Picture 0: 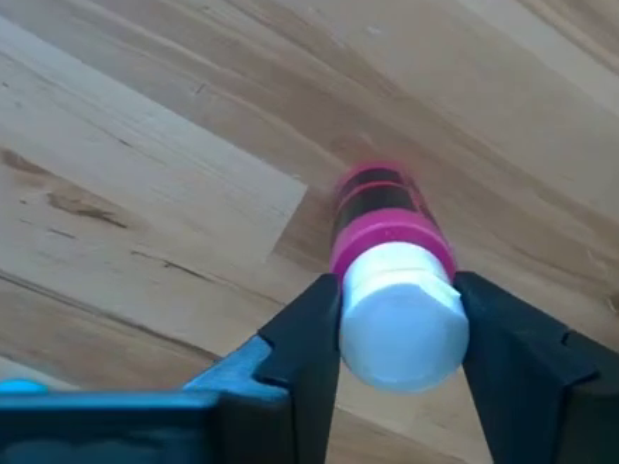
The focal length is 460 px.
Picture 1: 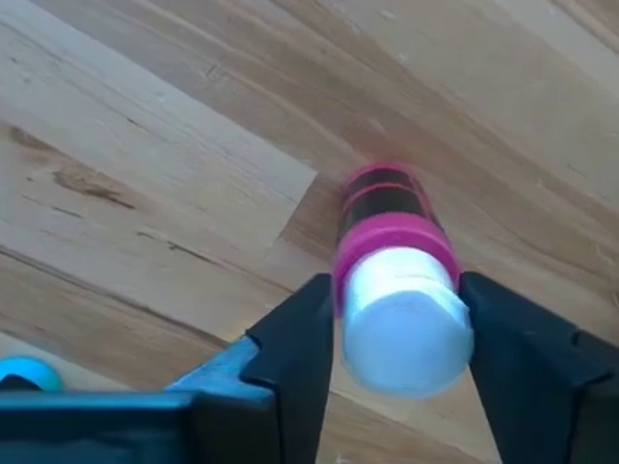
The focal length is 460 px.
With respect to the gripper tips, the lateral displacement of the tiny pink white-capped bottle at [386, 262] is 0.5 centimeters to the left.
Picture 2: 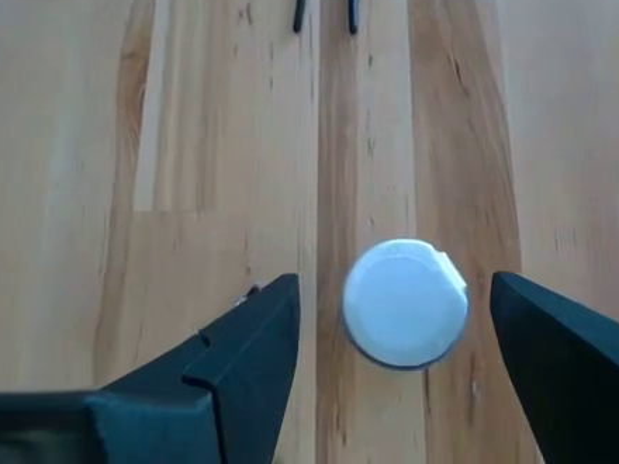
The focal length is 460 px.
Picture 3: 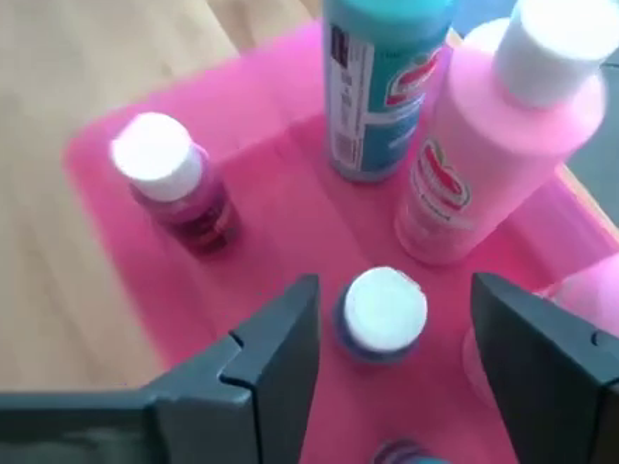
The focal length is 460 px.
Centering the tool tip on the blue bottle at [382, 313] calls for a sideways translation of 0.4 centimeters to the left.
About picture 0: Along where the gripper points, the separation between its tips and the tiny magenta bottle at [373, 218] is 1.1 centimeters.
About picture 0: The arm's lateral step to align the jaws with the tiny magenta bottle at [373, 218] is 0.7 centimeters to the left.
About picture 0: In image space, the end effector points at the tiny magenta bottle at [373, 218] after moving up.
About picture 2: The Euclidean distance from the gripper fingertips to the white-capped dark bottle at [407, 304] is 1.2 centimeters.
